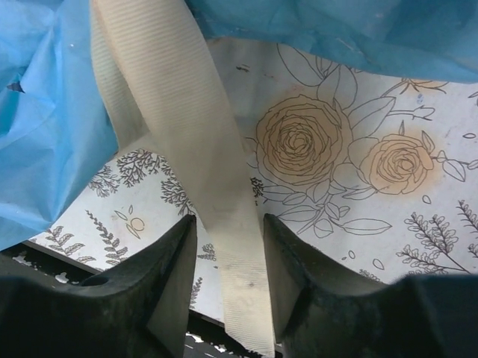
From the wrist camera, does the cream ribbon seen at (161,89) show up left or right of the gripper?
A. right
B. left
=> B
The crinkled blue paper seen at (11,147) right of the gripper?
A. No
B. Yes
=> A
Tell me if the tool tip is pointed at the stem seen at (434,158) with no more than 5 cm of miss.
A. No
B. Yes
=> A
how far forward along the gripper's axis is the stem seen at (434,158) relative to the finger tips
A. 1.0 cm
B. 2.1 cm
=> A
